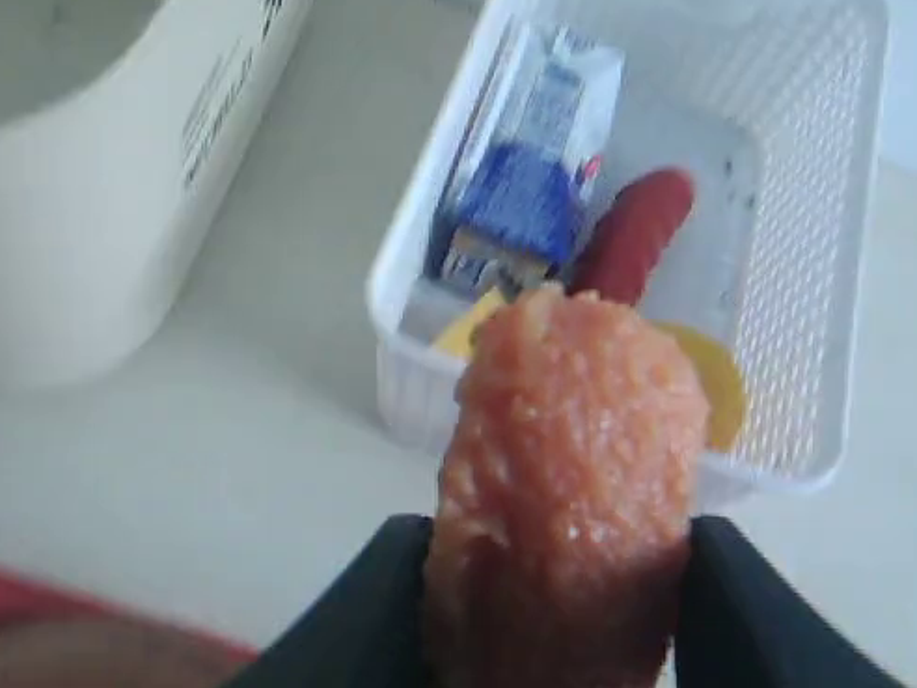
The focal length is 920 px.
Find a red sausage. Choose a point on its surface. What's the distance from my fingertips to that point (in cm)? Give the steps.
Where the fingertips would meet: pixel (563, 585), depth ≈ 12.0 cm
Red sausage: pixel (627, 243), depth ≈ 35.4 cm
Ahead = object depth − fingertip depth = 35.4 − 12.0 = 23.4 cm
Right of the fingertips ≈ 2.7 cm
Down from the fingertips ≈ -6.6 cm
Distance = √(ahead² + right² + down²) = √(23.4² + 2.7² + (-6.6)²) = 24.5 cm
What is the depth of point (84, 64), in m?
0.359
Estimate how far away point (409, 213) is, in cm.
27.3
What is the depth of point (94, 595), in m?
0.287
